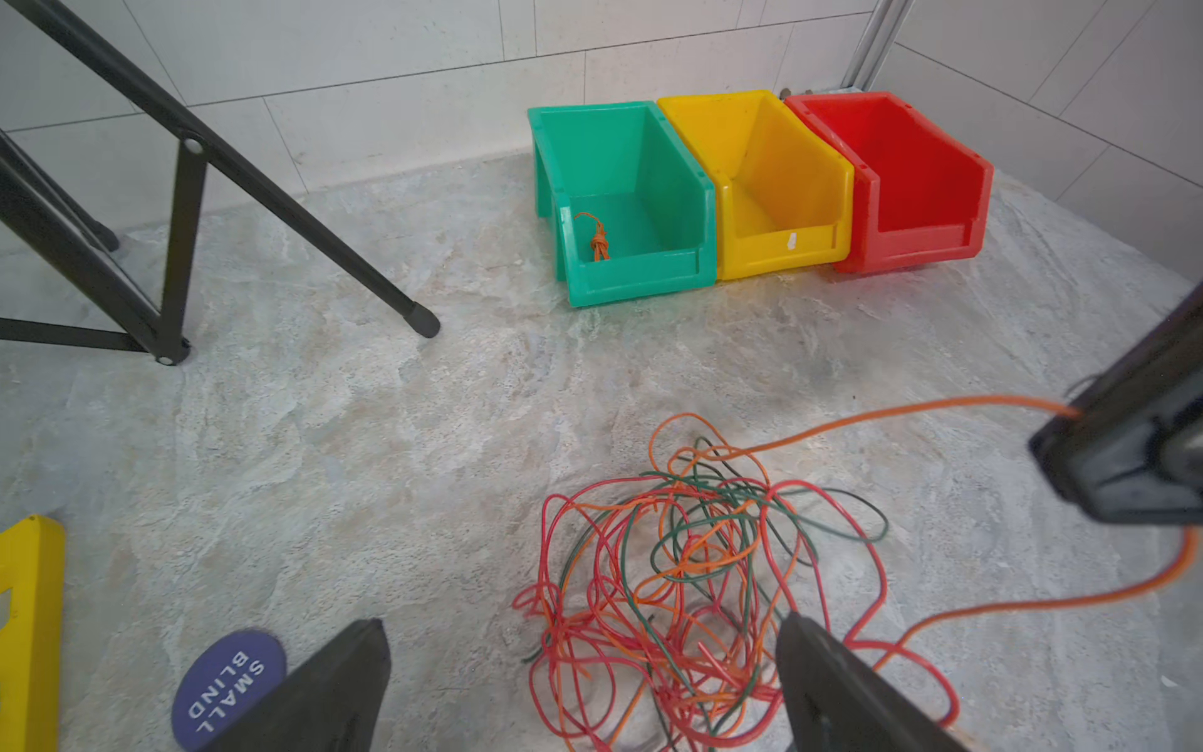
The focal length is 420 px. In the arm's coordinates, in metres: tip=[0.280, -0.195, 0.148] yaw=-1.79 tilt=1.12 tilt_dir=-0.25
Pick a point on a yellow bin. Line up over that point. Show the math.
Yellow bin: pixel (783, 178)
Going straight down, the gripper lands at: (572, 687)
Error right in the image ≈ 0.198 m
Error up in the image ≈ 0.378 m
Image right, in the arm's axes = (cos(yaw), sin(yaw)) = (cos(-1.79), sin(-1.79)) = (-0.217, -0.976)
Image up, in the arm's axes = (-sin(yaw), cos(yaw)) = (0.976, -0.217)
Move = error right · image right + error up · image up = 0.198 · (-0.217, -0.976) + 0.378 · (0.976, -0.217) = (0.326, -0.275) m
Target = tip + move = (0.280, -0.195) + (0.326, -0.275) = (0.606, -0.470) m
Length of the move = √(0.326² + (-0.275)²) = 0.426 m
Lined up to begin with (within 0.02 m)? 0.426 ≥ 0.02, so no
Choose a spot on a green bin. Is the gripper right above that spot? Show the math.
Green bin: pixel (616, 168)
Going straight down, the gripper lands at: (572, 687)
Error right in the image ≈ 0.038 m
Error up in the image ≈ 0.403 m
Image right, in the arm's axes = (cos(yaw), sin(yaw)) = (cos(-1.79), sin(-1.79)) = (-0.217, -0.976)
Image up, in the arm's axes = (-sin(yaw), cos(yaw)) = (0.976, -0.217)
Move = error right · image right + error up · image up = 0.038 · (-0.217, -0.976) + 0.403 · (0.976, -0.217) = (0.385, -0.125) m
Target = tip + move = (0.280, -0.195) + (0.385, -0.125) = (0.665, -0.320) m
Length of the move = √(0.385² + (-0.125)²) = 0.405 m
Lined up (within 0.02 m)? 0.405 ≥ 0.02, so no
